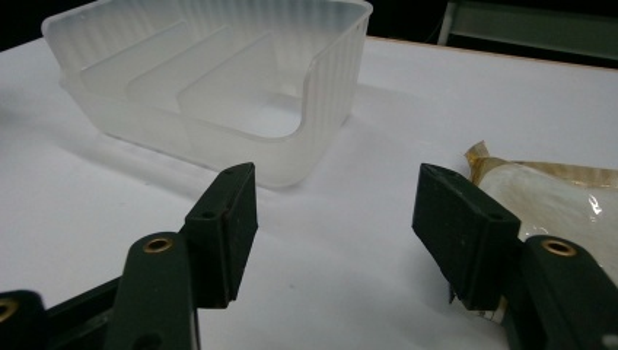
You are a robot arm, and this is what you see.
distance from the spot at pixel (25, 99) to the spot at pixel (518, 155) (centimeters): 48.5
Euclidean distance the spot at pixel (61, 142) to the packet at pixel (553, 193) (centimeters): 37.2
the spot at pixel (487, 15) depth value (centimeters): 137.0
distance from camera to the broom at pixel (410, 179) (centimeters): Broom not found.
